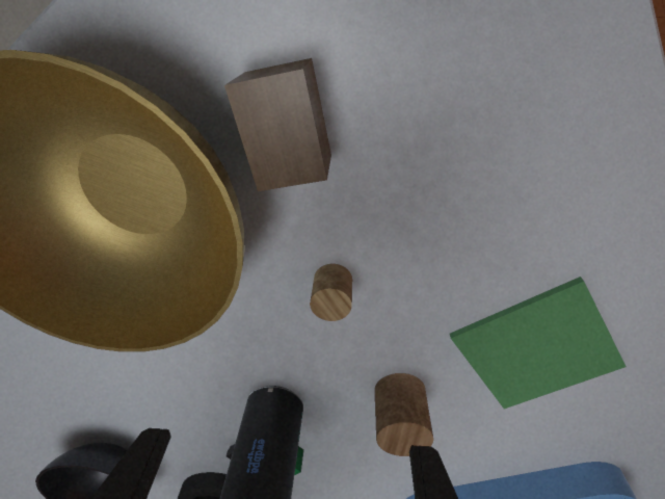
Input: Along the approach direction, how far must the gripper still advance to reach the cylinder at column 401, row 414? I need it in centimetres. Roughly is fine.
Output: 12 centimetres
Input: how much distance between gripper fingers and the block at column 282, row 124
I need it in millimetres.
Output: 144 millimetres
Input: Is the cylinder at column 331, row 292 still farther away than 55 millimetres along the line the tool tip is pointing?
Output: Yes
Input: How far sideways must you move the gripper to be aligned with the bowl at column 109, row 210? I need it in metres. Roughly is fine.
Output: 0.14 metres left
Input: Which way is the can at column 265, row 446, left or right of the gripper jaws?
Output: Left
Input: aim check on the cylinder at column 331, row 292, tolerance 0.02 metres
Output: No
